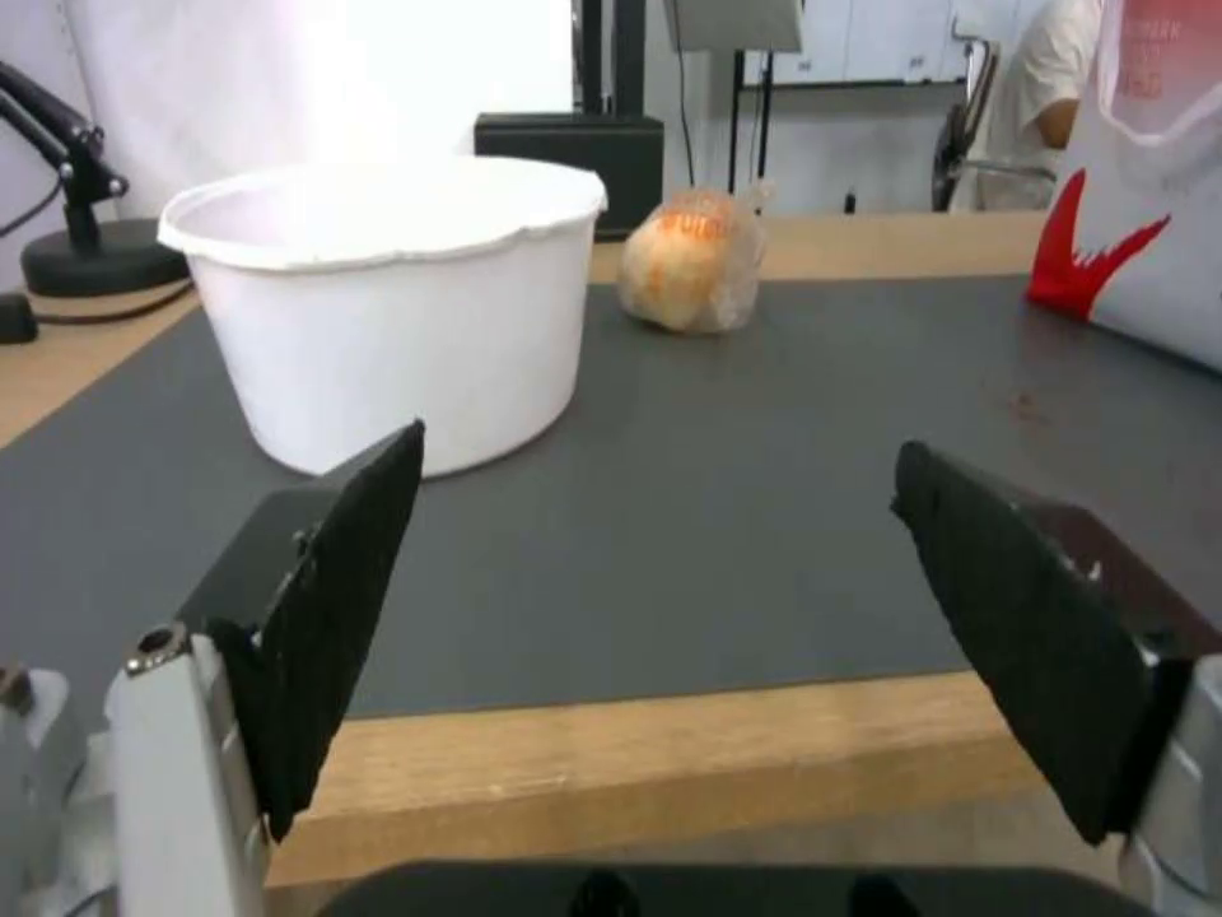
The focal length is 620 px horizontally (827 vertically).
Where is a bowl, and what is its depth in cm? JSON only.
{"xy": [393, 306], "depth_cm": 26.4}
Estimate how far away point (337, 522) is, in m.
0.099
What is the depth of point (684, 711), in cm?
20.9
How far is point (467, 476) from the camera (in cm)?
31.2
